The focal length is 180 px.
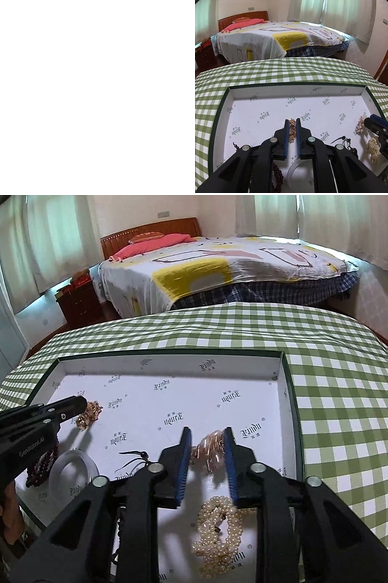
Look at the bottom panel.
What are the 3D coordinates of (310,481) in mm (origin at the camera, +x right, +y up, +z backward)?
(48, -39, -59)

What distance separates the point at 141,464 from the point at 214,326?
0.252m

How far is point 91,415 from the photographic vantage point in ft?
0.619

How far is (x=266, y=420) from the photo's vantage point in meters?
0.155

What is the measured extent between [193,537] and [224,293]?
538 mm

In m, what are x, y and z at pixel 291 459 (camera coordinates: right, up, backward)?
(0.068, -0.051, -0.110)

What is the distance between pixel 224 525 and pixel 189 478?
0.047 m

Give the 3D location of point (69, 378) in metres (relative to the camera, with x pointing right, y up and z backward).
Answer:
(-0.210, 0.017, -0.256)

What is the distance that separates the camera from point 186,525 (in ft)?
0.356

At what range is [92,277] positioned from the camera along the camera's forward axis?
1675 mm

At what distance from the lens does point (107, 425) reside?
0.181 m

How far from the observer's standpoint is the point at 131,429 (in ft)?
0.571

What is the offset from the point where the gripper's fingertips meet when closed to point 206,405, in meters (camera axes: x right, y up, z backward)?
(0.001, 0.019, -0.049)

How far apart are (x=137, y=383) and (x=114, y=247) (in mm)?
2404

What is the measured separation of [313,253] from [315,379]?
1.143 m

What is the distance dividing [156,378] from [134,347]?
8.6 cm

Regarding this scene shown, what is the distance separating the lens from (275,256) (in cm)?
56.7

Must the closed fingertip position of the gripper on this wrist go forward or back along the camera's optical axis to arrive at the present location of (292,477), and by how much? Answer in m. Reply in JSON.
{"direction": "back", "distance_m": 0.028}

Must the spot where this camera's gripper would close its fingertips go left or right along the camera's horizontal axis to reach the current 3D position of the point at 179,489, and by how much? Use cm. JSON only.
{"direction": "left", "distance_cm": 1.7}

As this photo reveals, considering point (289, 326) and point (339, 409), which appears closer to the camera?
point (339, 409)

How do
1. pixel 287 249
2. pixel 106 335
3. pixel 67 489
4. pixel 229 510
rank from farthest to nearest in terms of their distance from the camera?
pixel 287 249, pixel 106 335, pixel 67 489, pixel 229 510

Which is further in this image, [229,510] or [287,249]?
[287,249]

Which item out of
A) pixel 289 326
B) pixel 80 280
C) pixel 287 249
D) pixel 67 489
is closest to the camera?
pixel 67 489

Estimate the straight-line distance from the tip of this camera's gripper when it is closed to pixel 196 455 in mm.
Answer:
18

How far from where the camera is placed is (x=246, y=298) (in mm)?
496

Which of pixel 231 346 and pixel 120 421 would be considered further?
pixel 231 346

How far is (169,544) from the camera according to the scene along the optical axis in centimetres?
9.9
